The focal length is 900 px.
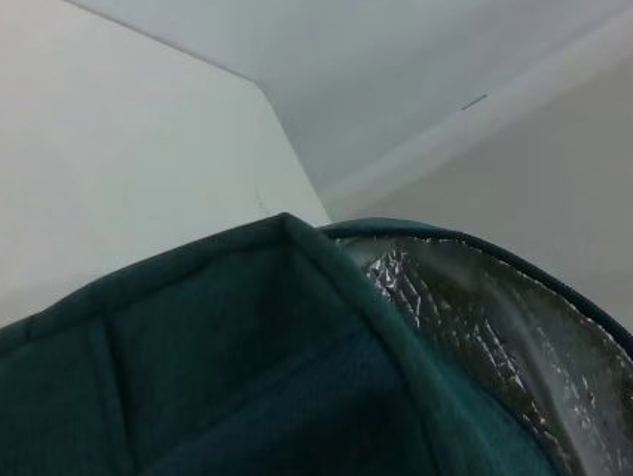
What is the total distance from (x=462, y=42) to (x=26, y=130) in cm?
65.1

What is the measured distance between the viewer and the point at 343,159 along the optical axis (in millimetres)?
1239

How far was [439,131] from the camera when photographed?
1326 millimetres

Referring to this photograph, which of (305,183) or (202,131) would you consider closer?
(202,131)

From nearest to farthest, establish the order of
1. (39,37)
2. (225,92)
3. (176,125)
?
(39,37) < (176,125) < (225,92)

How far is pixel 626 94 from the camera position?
1449mm

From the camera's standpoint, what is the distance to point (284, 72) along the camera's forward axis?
0.842m

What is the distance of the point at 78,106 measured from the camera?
504 millimetres

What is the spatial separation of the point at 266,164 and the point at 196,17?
0.144m

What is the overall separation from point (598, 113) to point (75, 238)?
1.190 meters

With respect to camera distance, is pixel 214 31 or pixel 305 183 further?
pixel 305 183

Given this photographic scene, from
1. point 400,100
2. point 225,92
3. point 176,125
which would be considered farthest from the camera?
point 400,100

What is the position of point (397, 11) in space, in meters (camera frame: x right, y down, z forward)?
(0.073, -0.204, 0.822)

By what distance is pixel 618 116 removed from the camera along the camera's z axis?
1456mm

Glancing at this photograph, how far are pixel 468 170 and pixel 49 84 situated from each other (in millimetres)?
1107

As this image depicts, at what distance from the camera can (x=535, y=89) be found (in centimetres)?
136.5

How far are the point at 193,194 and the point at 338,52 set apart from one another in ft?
1.050

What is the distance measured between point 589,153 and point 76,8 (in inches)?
42.28

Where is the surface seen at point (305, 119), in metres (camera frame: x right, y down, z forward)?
(-0.012, -0.130, 0.997)

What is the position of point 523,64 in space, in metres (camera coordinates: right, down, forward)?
(0.270, -0.227, 1.205)

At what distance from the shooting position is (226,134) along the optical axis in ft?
2.304

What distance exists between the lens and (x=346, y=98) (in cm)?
99.3

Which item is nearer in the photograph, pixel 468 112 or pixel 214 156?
pixel 214 156
